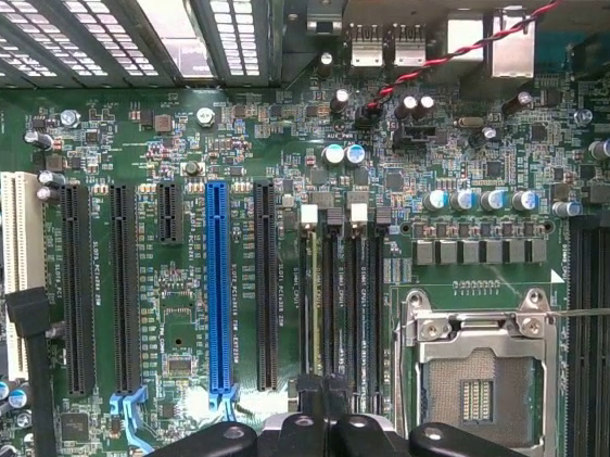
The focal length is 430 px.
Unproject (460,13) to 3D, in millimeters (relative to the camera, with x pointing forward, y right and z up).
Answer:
(167, 60, 82)

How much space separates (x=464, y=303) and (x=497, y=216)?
4.3cm

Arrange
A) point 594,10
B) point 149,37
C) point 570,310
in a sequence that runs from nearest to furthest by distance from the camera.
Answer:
point 149,37
point 594,10
point 570,310

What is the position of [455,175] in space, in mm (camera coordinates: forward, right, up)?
(196, 68, 24)

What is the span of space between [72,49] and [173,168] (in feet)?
0.193

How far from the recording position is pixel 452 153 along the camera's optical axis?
196 mm

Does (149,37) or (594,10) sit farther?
(594,10)

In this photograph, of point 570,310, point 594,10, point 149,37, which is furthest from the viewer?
point 570,310

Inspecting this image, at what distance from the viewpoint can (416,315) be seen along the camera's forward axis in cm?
19.2

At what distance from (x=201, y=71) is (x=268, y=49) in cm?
3.4

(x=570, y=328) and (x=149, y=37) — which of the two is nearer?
(x=149, y=37)

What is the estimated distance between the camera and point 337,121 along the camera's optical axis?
193mm

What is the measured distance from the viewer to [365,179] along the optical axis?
19.2cm

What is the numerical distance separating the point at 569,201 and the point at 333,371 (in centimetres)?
13.4

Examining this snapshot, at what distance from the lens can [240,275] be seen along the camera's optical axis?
19.0cm

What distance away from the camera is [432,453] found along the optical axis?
0.088 m

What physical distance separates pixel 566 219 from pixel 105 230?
0.687 ft

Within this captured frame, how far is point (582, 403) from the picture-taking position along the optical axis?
198 mm

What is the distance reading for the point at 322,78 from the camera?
0.631ft

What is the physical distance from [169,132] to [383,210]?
9.9cm

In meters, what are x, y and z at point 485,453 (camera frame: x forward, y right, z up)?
(0.086, 0.037, -0.046)

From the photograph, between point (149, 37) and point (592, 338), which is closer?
point (149, 37)

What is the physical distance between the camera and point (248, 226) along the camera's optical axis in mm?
190
